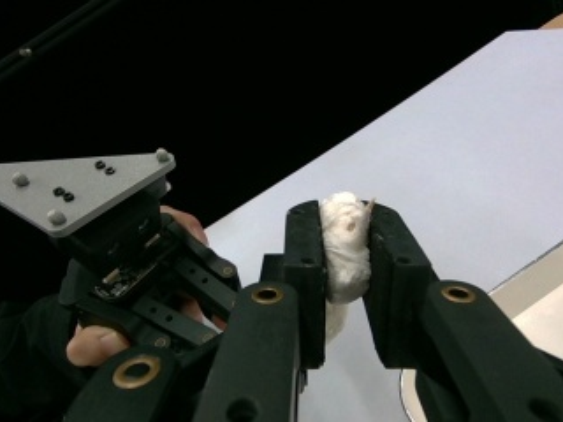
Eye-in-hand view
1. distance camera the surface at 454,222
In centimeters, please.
I'd say 26.9 centimeters.
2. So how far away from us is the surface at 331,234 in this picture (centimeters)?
Maybe 9.8 centimeters.
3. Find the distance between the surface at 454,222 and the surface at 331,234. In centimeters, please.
Approximately 20.5 centimeters.
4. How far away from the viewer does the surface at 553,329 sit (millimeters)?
173 millimeters, roughly.
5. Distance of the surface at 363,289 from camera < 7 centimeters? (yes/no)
No
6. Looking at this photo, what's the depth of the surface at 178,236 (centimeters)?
Around 22.6 centimeters.
